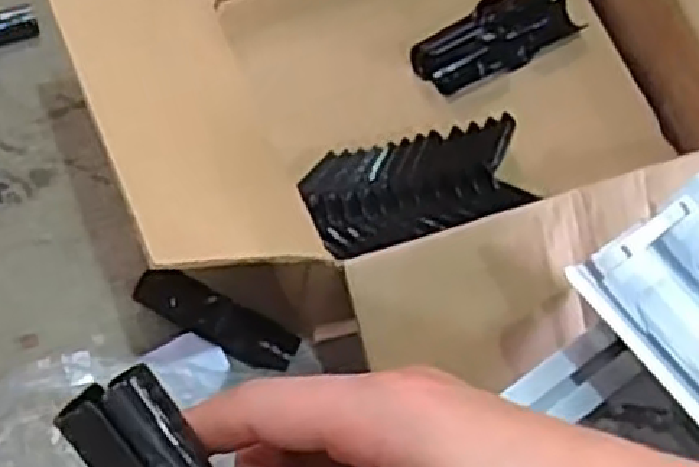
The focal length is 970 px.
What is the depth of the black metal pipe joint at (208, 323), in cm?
73.4
